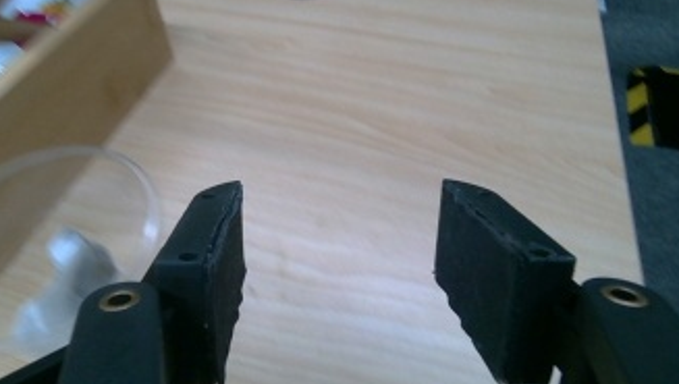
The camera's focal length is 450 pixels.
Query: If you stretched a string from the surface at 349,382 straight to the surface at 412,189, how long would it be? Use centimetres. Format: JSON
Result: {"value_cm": 11.5}
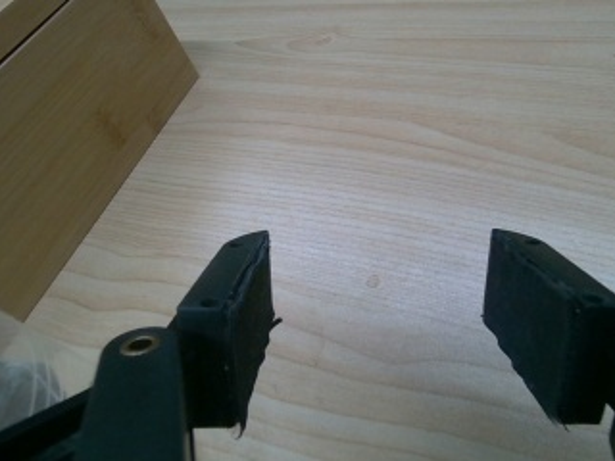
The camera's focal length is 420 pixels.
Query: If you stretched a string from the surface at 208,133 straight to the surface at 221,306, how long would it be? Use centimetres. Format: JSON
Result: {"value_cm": 18.5}
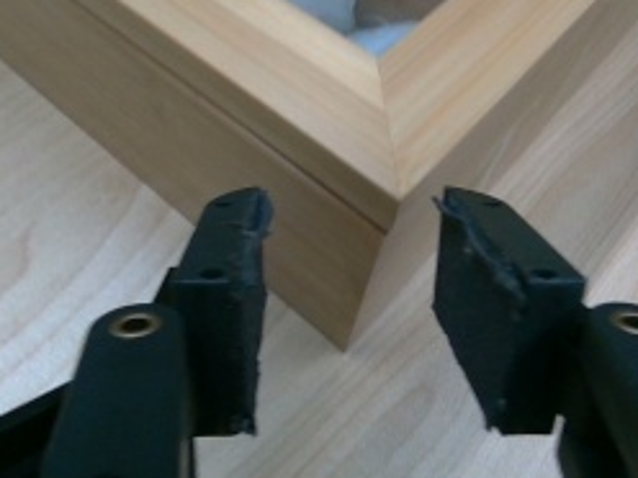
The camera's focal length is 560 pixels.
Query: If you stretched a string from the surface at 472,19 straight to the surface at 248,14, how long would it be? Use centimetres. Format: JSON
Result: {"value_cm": 5.0}
